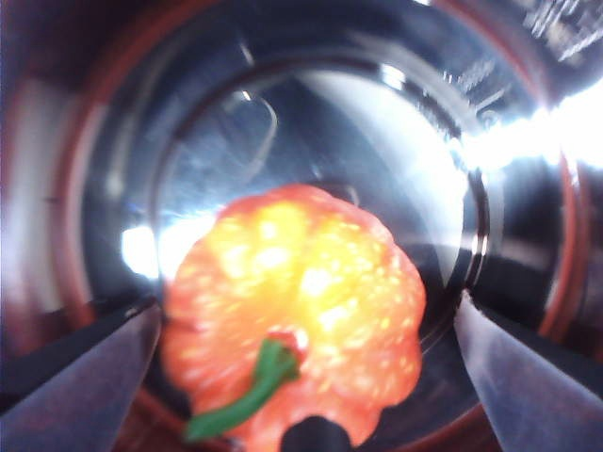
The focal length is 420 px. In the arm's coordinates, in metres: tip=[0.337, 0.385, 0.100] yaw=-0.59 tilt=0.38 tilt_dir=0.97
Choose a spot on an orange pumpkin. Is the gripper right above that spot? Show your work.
Orange pumpkin: at (293, 273)
Where the gripper would land: (308, 306)
Offset right in the picture ≈ -0.004 m
Offset up in the picture ≈ 0.014 m
Picture right, in the arm's axes = (cos(yaw), sin(yaw)) = (cos(-0.59), sin(-0.59)) = (0.831, -0.556)
Picture up, in the arm's axes = (-sin(yaw), cos(yaw)) = (0.556, 0.831)
Move = offset right × picture right + offset up × picture up = -0.004 × (0.831, -0.556) + 0.014 × (0.556, 0.831) = (0.004, 0.014) m
Target = tip + move = (0.337, 0.385) + (0.004, 0.014) = (0.341, 0.399) m
Distance to move = √(0.004² + 0.014²) = 0.015 m
Lined up (within 0.02 m)? 0.015 < 0.02, so yes
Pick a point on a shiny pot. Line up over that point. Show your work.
Shiny pot: at (377, 113)
Where the gripper would land: (308, 306)
Offset right in the picture ≈ 0.023 m
Offset up in the picture ≈ 0.063 m
Picture right, in the arm's axes = (cos(yaw), sin(yaw)) = (cos(-0.59), sin(-0.59)) = (0.831, -0.556)
Picture up, in the arm's axes = (-sin(yaw), cos(yaw)) = (0.556, 0.831)
Move = offset right × picture right + offset up × picture up = 0.023 × (0.831, -0.556) + 0.063 × (0.556, 0.831) = (0.054, 0.040) m
Target = tip + move = (0.337, 0.385) + (0.054, 0.040) = (0.391, 0.425) m
Distance to move = √(0.054² + 0.040²) = 0.067 m
Lined up before the move (within 0.02 m)? 0.067 ≥ 0.02, so no
